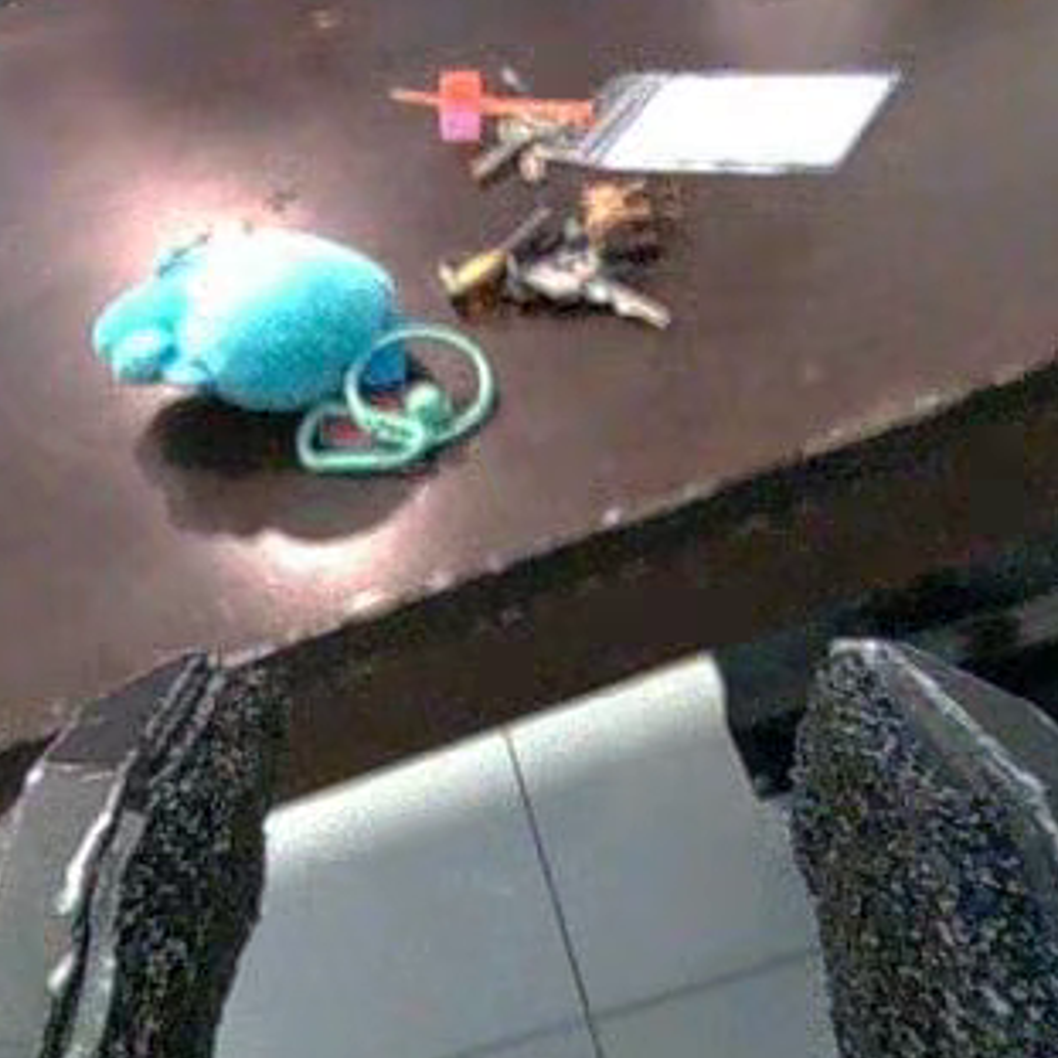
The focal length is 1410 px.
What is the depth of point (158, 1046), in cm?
7.7
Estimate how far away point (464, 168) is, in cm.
48.3
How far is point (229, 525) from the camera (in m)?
0.367
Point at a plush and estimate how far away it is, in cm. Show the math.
Location: (260, 314)
Edges: (229, 401), (268, 229)
Apparent size = √((268 − 229)² + (401 − 229)²) = 176 px
Actual size ≈ 5.2 cm
Distance from the camera = focal length × actual size ÷ apparent size = 1410 × 5.2 ÷ 176 = 41.7 cm
